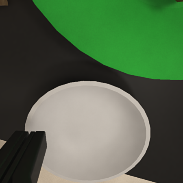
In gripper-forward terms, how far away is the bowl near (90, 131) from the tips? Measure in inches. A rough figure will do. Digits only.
2

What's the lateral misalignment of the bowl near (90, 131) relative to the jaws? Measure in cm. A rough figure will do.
right by 3

